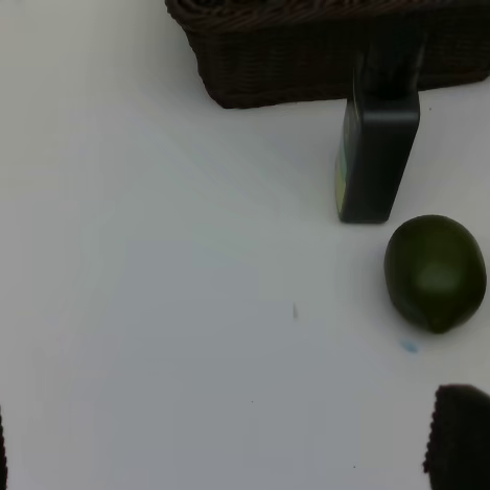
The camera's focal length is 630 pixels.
1. Determine if the end effector, advanced 20 cm along its pointing direction, would still be short of the green fruit @ (435, 263). Yes or no?
Yes.
2. What is the depth gap between the gripper fingertips and the dark green bottle @ (381, 122), along the approach direction only (cm)?
Roughly 26.6 cm.
3. Can you tell how far the dark brown basket @ (265, 52) is from the camera (cm)?
Roughly 46.1 cm.
4. Right or left: which way to slide the gripper toward the dark green bottle @ (381, 122)?
Right.
